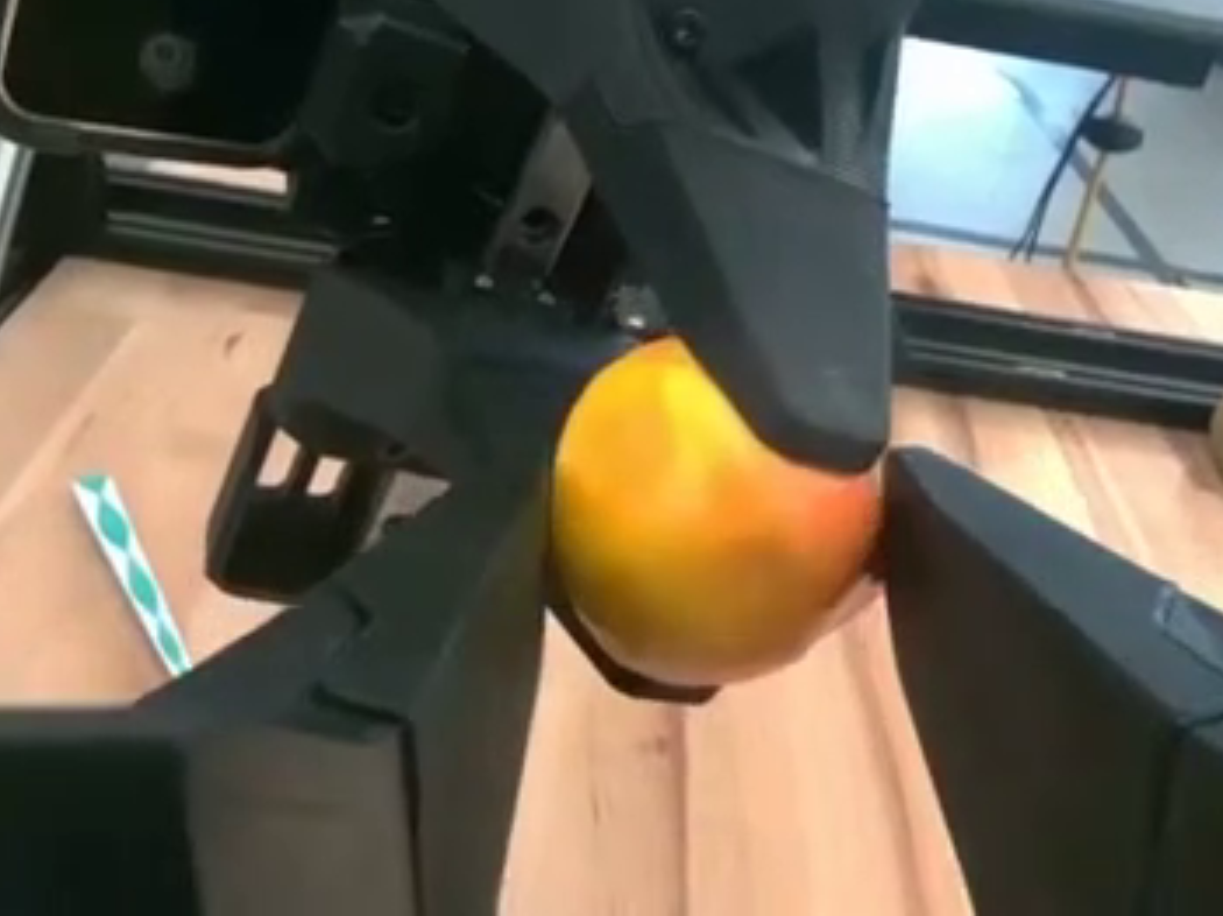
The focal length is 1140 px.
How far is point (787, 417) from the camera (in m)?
0.10
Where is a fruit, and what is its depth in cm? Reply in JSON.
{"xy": [714, 536], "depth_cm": 9.5}
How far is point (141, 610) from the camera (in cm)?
41.1
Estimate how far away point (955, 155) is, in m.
3.13
